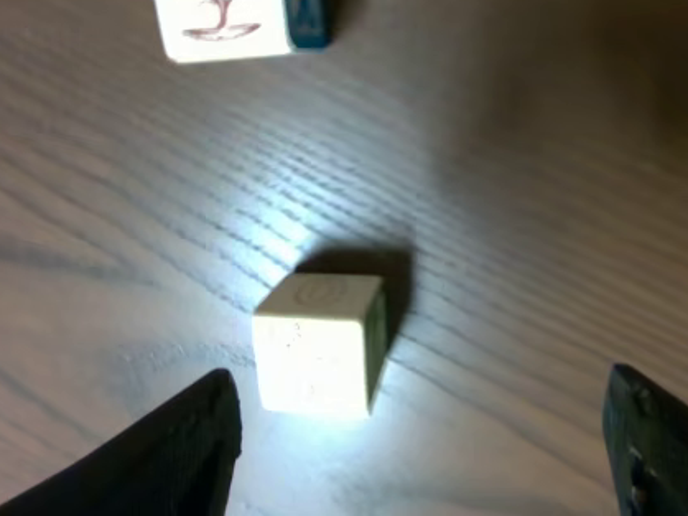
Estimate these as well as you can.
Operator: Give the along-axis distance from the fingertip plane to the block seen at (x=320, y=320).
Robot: Around 1.7 in forward.
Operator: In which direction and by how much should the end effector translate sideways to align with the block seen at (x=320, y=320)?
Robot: Probably 0.9 in left.
